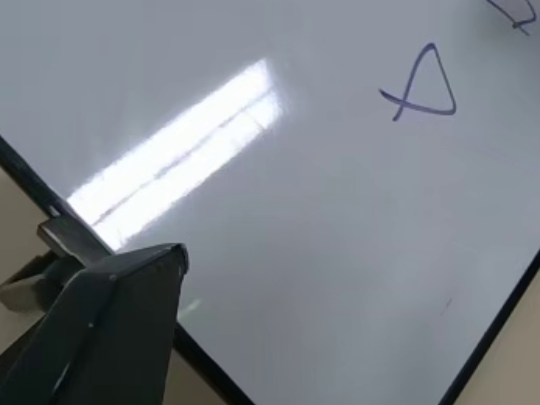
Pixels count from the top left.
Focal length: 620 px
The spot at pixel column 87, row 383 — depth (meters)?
0.067 m
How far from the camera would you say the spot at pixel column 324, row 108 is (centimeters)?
21.7 cm
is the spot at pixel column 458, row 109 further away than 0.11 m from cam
Yes
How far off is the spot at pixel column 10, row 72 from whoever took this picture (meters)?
0.178 m
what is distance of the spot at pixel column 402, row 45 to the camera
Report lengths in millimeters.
239 mm
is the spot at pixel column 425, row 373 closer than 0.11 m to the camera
No
